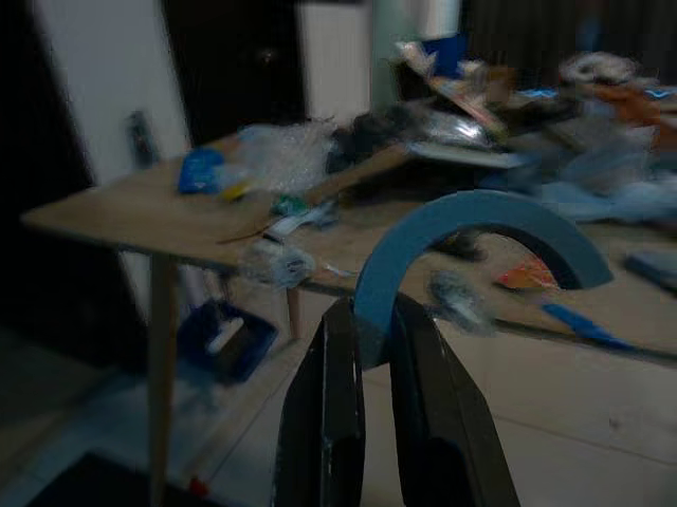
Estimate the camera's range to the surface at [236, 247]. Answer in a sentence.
The depth is 49.3 centimeters.

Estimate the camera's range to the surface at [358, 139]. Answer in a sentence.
The depth is 61.1 centimeters.

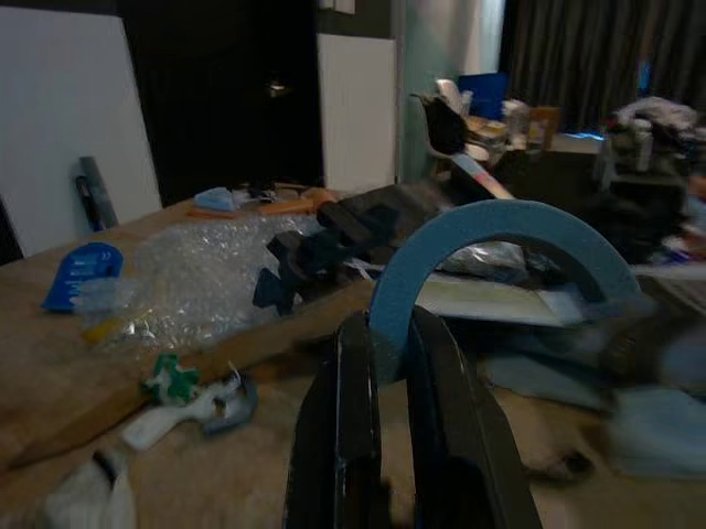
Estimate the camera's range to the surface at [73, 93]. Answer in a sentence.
The depth is 89.4 centimeters.

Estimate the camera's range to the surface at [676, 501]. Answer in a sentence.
The depth is 23.2 centimeters.

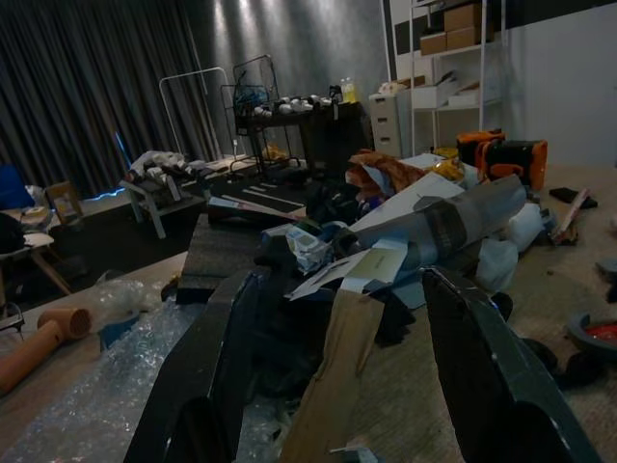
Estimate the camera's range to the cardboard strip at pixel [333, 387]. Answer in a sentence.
The depth is 27.3 centimeters.

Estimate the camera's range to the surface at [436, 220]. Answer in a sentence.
The depth is 46.8 centimeters.

